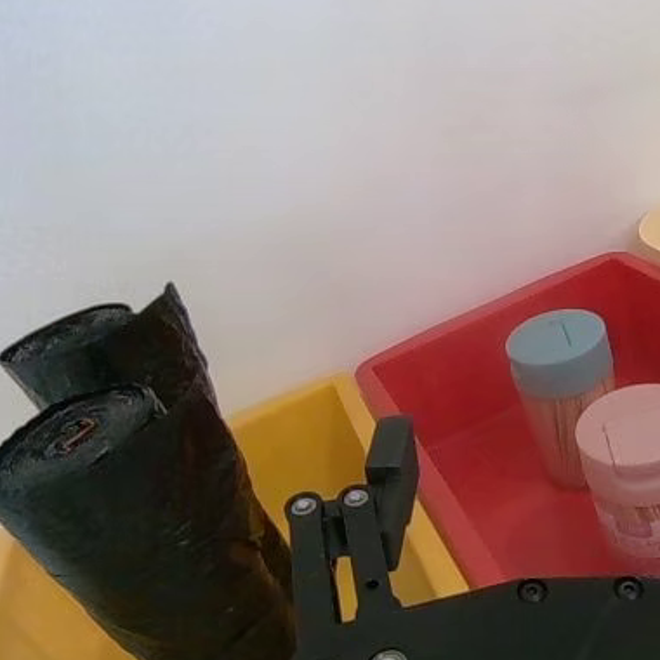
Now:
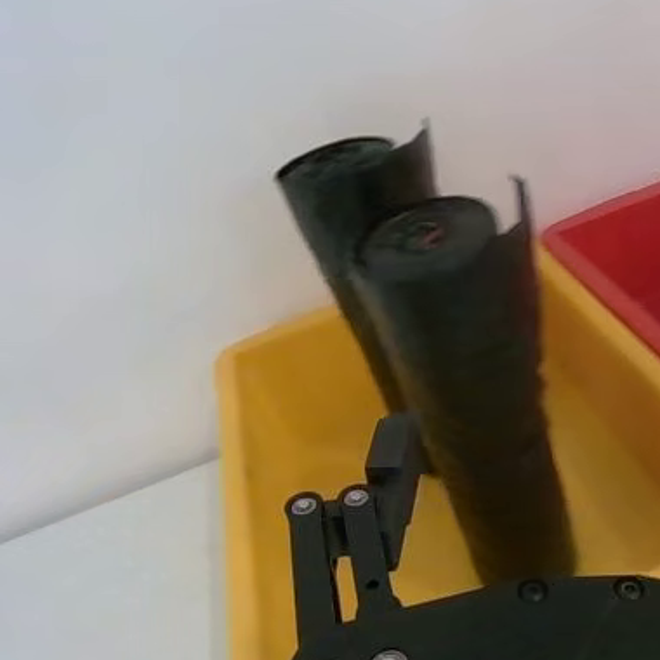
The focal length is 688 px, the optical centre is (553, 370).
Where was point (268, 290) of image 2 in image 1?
hidden
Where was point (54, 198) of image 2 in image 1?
out of view
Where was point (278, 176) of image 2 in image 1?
[3, 358]
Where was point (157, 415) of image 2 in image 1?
out of view
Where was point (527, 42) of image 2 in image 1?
[325, 184]
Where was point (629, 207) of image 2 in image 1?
[452, 334]
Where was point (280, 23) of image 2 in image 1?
[51, 188]
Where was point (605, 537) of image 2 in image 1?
out of view
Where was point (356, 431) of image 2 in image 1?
hidden
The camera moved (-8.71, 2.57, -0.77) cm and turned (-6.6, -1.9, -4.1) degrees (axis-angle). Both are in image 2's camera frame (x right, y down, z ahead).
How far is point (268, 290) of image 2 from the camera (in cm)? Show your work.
Same point in image 1: hidden, so can't triangulate
Depth ≈ 37.7 cm
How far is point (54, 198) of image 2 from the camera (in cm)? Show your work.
Same point in image 1: out of view, so can't triangulate
Depth ≈ 31.7 cm
